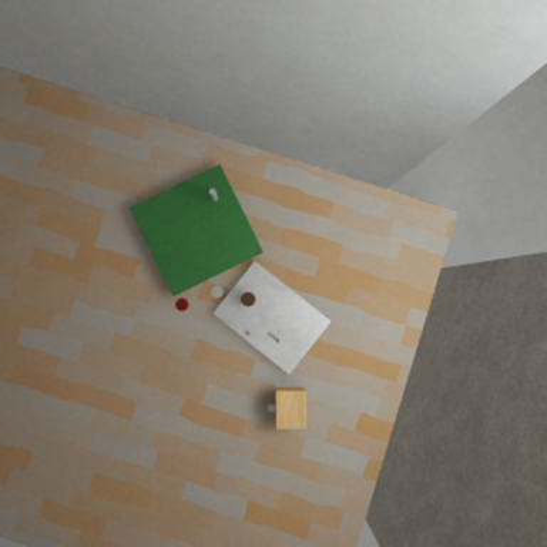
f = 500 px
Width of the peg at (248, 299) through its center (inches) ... 1.0 inches
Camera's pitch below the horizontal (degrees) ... 86 deg
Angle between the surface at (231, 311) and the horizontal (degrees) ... 0 deg
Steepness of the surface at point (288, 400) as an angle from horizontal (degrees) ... 0 deg
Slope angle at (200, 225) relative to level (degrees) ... 0 deg
